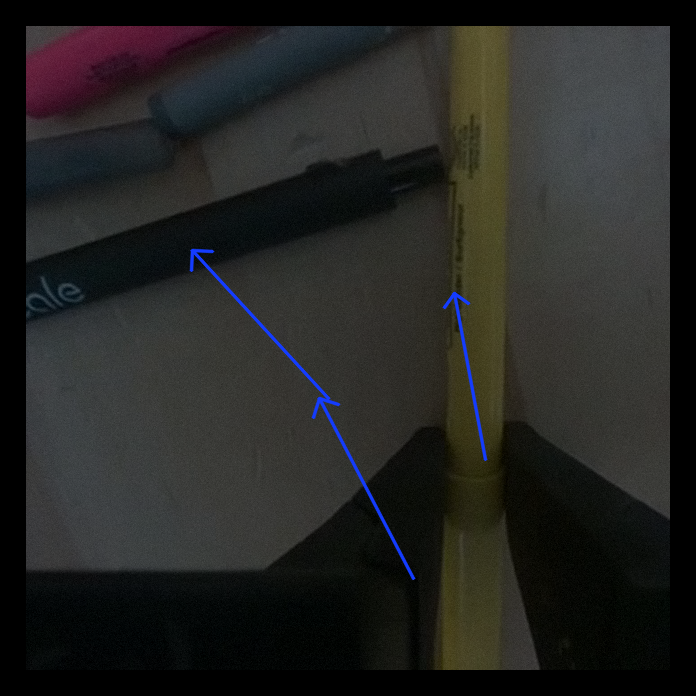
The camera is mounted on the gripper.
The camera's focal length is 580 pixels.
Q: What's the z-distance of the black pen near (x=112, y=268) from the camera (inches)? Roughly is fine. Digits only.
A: 3
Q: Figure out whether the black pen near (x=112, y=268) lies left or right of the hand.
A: left
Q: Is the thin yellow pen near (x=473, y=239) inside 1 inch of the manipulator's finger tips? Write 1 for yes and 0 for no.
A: 0
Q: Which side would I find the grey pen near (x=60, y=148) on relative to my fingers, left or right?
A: left
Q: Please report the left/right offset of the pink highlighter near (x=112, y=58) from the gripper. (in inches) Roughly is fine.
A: left 2
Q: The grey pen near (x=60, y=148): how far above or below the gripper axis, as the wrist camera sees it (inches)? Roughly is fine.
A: up 2
